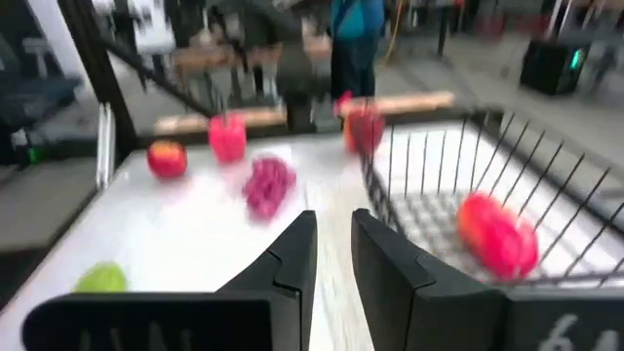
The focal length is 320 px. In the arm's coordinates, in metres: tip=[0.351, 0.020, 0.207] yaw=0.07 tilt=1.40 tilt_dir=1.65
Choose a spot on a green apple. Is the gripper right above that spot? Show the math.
Green apple: at (102, 279)
Where the gripper would land: below the picture
Offset right in the picture ≈ -0.241 m
Offset up in the picture ≈ 0.143 m
Picture right, in the arm's axes = (cos(yaw), sin(yaw)) = (cos(0.07), sin(0.07)) = (0.998, 0.070)
Picture up, in the arm's axes = (-sin(yaw), cos(yaw)) = (-0.070, 0.998)
Move = offset right · picture right + offset up · picture up = -0.241 · (0.998, 0.070) + 0.143 · (-0.070, 0.998) = (-0.251, 0.126) m
Goal = tip + move = (0.351, 0.020) + (-0.251, 0.126) = (0.100, 0.146) m
Distance to move = √((-0.251)² + 0.126²) = 0.281 m
Lined up (within 0.02 m)? 0.281 ≥ 0.02, so no
